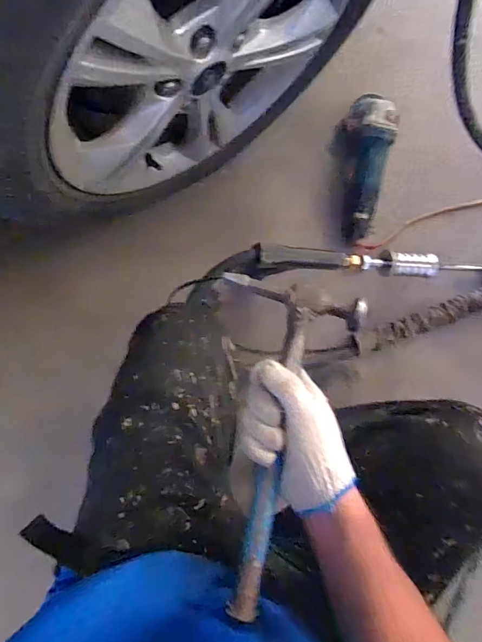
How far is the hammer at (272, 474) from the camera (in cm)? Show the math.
Edge pixels: (274, 292), (251, 623)
Physical size across the view ≈ 30.4 cm
Size in pixels = sqrt((274 - 251)^2 + (623 - 292)^2) = 332 px
Focal length ≈ 390 px
Depth = focal length * physical size / size in pixels = 390 * 30.4 / 332 = 35.7 cm
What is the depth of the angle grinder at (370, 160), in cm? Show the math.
Edge pixels: (387, 98), (347, 242)
Physical size across the view ≈ 28.2 cm
Size in pixels = sqrt((387 - 347)^2 + (242 - 98)^2) = 149 px
Depth = focal length * physical size / size in pixels = 390 * 28.2 / 149 = 73.8 cm
